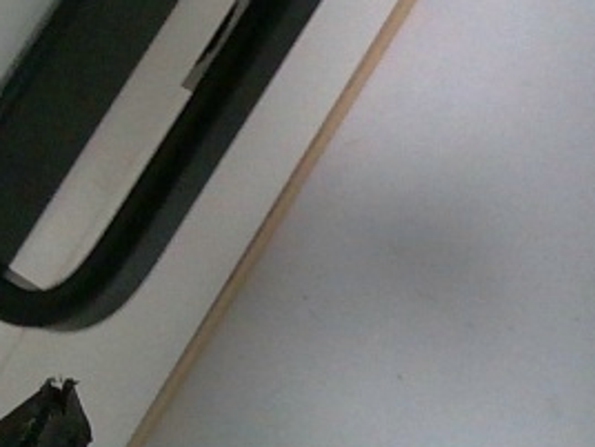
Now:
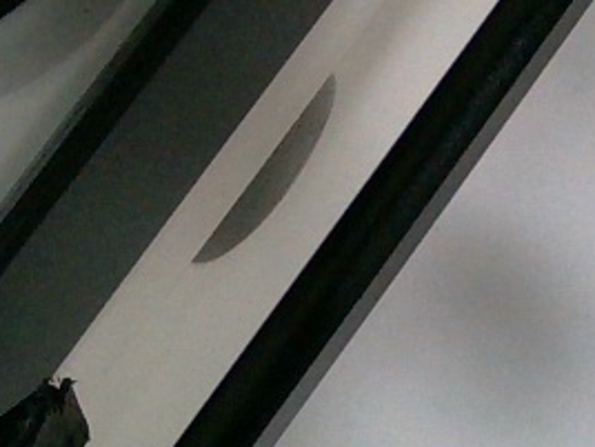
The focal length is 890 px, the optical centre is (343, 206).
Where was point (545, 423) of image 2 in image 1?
[482, 252]
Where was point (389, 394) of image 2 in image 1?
[357, 242]
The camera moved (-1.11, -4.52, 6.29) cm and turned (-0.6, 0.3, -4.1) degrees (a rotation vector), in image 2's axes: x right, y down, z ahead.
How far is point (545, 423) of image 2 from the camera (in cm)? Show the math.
Match in image 1: (482, 252)
Lens distortion: small
Without the rotation = (482, 252) rotated by (0.6, -0.3, 4.1) degrees = (474, 252)
Shift in y = 252 - 423 = -171 px
Pixels from centre = 252 - 206 = 46 px
Depth = (focal length * move down - pixels from centre * move ahead) / shift = (890 * (-4.52) - 46 * 6.29) / (-171) = (-4022.8 - 289.34) / (-171) = -4312.14 / (-171) = 25.2 cm
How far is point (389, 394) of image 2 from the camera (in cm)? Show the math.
Match in image 1: (357, 242)
Lens distortion: small
Without the rotation = (357, 242) rotated by (0.6, -0.3, 4.1) degrees = (350, 233)
Shift in y = 233 - 394 = -161 px
Pixels from centre = 233 - 206 = 27 px
Depth = (focal length * move down - pixels from centre * move ahead) / shift = (890 * (-4.52) - 27 * 6.29) / (-161) = (-4022.8 - 169.83) / (-161) = -4192.63 / (-161) = 26.0 cm
